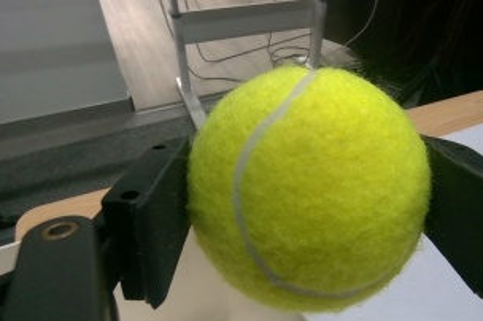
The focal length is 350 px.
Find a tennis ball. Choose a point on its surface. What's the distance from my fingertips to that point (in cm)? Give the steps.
Where the fingertips would meet: at (297, 175), depth ≈ 10.8 cm
Tennis ball: at (309, 175), depth ≈ 8.4 cm
Forward = object depth - fingertip depth = 8.4 - 10.8 = -2.4 cm
Right of the fingertips ≈ 0.2 cm
Down from the fingertips ≈ 0.1 cm
Straight-line distance = √(forward² + right² + down²) = √((-2.4)² + 0.2² + 0.1²) = 2.4 cm
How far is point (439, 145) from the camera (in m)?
0.10
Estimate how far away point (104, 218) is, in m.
0.08
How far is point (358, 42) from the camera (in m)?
1.95
